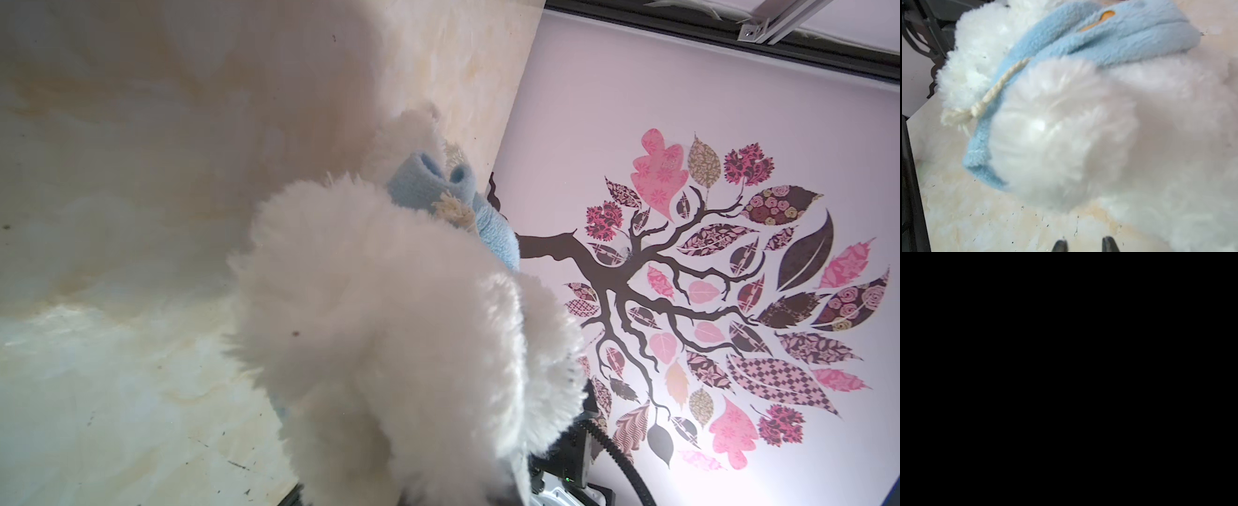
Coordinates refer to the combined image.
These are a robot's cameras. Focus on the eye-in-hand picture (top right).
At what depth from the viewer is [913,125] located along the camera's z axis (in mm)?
529

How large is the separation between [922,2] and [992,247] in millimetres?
226

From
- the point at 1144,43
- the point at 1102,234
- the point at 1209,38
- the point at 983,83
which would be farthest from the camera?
the point at 1209,38

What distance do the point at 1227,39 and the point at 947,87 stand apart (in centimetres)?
28.8

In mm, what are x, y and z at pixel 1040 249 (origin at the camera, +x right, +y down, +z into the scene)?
(-28, 112, 207)

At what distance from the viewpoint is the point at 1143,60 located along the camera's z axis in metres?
0.085

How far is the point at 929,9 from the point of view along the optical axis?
183 millimetres

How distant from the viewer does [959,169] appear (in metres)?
0.345

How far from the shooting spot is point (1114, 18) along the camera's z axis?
0.092 metres

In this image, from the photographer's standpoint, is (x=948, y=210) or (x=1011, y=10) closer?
(x=1011, y=10)

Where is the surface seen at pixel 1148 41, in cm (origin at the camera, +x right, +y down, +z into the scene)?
(3.2, -3.2, 8.4)

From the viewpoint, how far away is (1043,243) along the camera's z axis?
8.24 inches

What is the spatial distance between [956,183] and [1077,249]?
225 millimetres

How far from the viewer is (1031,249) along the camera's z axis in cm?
21.1

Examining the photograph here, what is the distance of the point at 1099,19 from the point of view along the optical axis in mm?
95

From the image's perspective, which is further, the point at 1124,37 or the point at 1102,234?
the point at 1102,234

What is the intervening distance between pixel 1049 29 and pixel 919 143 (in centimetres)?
48.5

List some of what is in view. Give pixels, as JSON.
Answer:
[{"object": "white fluffy plush teddy bear", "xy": [1061, 138]}]
